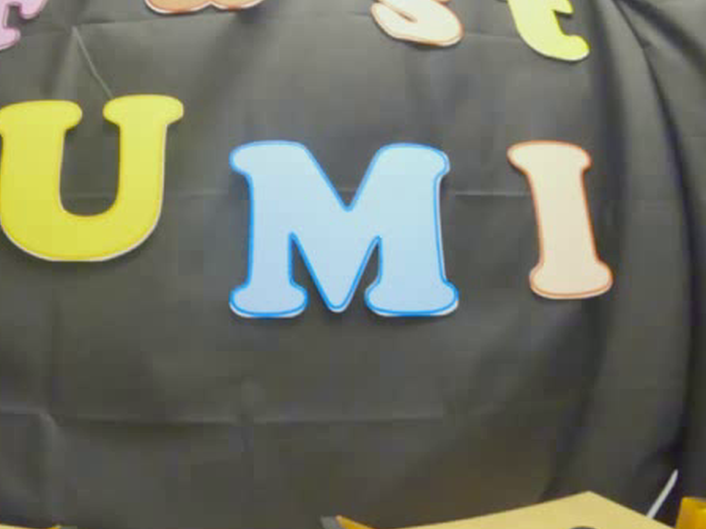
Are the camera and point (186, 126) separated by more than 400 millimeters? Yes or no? Yes
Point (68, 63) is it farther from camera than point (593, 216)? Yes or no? No
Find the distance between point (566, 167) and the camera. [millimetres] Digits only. 1030
